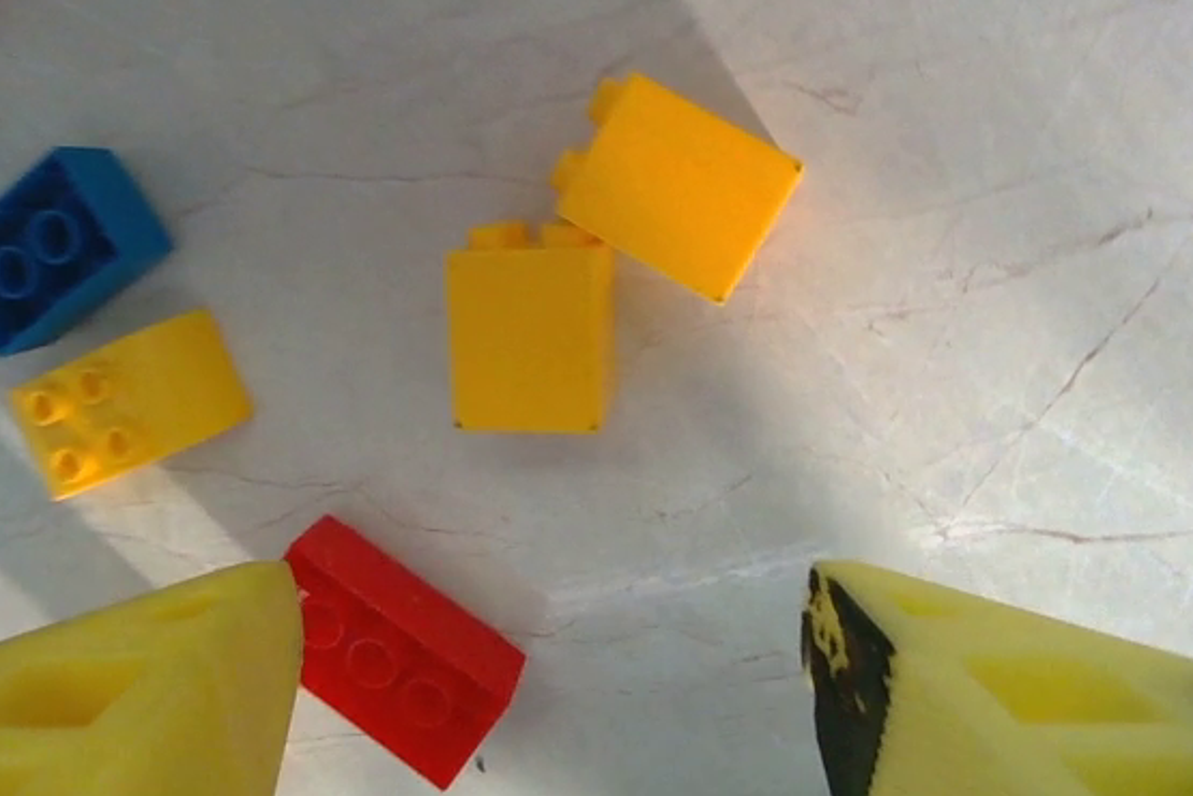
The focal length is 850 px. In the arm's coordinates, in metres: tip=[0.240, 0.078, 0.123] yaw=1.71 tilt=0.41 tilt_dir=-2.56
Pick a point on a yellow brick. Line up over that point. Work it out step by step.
Yellow brick: at (529, 306)
Spot straight below the gripper: (632, 391)
Error right in the image: about -0.018 m
Error up in the image: about 0.024 m
Image right, in the arm's axes = (cos(yaw), sin(yaw)) = (cos(1.71), sin(1.71)) = (-0.139, 0.990)
Image up, in the arm's axes = (-sin(yaw), cos(yaw)) = (-0.990, -0.139)
Move = error right * image right + error up * image up = -0.018 * (-0.139, 0.990) + 0.024 * (-0.990, -0.139) = (-0.021, -0.021) m
New position = tip + move = (0.240, 0.078) + (-0.021, -0.021) = (0.219, 0.057) m
Length of the move = sqrt((-0.021)^2 + (-0.021)^2) = 0.030 m
Lined up to begin with (within 0.02 m)? 0.030 >= 0.02, so no
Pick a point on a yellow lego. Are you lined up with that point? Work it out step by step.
Yellow lego: at (671, 186)
Spot straight below the gripper: (632, 391)
Error right in the image: about 0.011 m
Error up in the image: about 0.048 m
Image right, in the arm's axes = (cos(yaw), sin(yaw)) = (cos(1.71), sin(1.71)) = (-0.139, 0.990)
Image up, in the arm's axes = (-sin(yaw), cos(yaw)) = (-0.990, -0.139)
Move = error right * image right + error up * image up = 0.011 * (-0.139, 0.990) + 0.048 * (-0.990, -0.139) = (-0.049, 0.004) m
New position = tip + move = (0.240, 0.078) + (-0.049, 0.004) = (0.191, 0.082) m
Length of the move = sqrt((-0.049)^2 + 0.004^2) = 0.049 m
Lined up (within 0.02 m)? 0.049 >= 0.02, so no
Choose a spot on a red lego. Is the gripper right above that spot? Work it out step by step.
Red lego: at (400, 659)
Spot straight below the gripper: (632, 391)
Error right in the image: about -0.054 m
Error up in the image: about -0.063 m
Image right, in the arm's axes = (cos(yaw), sin(yaw)) = (cos(1.71), sin(1.71)) = (-0.139, 0.990)
Image up, in the arm's axes = (-sin(yaw), cos(yaw)) = (-0.990, -0.139)
Move = error right * image right + error up * image up = -0.054 * (-0.139, 0.990) + (-0.063) * (-0.990, -0.139) = (0.070, -0.045) m
New position = tip + move = (0.240, 0.078) + (0.070, -0.045) = (0.310, 0.033) m
Length of the move = sqrt(0.070^2 + (-0.045)^2) = 0.083 m
Lined up (within 0.02 m)? 0.083 >= 0.02, so no
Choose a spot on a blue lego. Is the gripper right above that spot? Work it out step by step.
Blue lego: at (76, 231)
Spot straight below the gripper: (632, 391)
Error right in the image: about -0.133 m
Error up in the image: about 0.040 m
Image right, in the arm's axes = (cos(yaw), sin(yaw)) = (cos(1.71), sin(1.71)) = (-0.139, 0.990)
Image up, in the arm's axes = (-sin(yaw), cos(yaw)) = (-0.990, -0.139)
Move = error right * image right + error up * image up = -0.133 * (-0.139, 0.990) + 0.040 * (-0.990, -0.139) = (-0.021, -0.137) m
New position = tip + move = (0.240, 0.078) + (-0.021, -0.137) = (0.219, -0.059) m
Length of the move = sqrt((-0.021)^2 + (-0.137)^2) = 0.139 m
Lined up (within 0.02 m)? 0.139 >= 0.02, so no
